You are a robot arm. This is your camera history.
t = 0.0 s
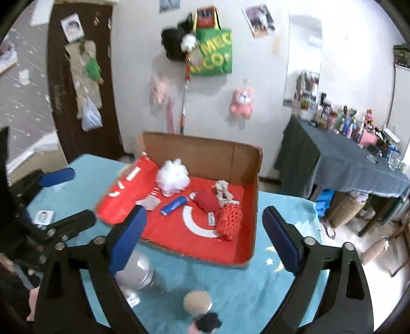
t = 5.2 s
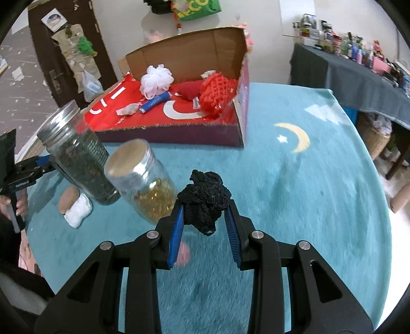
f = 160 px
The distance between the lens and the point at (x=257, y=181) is 6.2in.
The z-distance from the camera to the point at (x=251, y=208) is 5.5in.
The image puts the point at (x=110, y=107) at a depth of 13.6in.
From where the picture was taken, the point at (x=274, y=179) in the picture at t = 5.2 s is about 6.1in away.
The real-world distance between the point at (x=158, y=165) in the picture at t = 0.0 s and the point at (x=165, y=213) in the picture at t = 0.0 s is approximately 7.8in.
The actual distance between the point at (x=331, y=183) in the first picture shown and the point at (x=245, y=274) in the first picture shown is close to 28.7in.
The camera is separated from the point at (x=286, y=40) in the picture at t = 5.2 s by 31.8in.
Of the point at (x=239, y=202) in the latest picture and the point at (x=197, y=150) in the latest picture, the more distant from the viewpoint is the point at (x=197, y=150) in the latest picture.
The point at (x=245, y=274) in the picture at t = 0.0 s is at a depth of 9.9in.
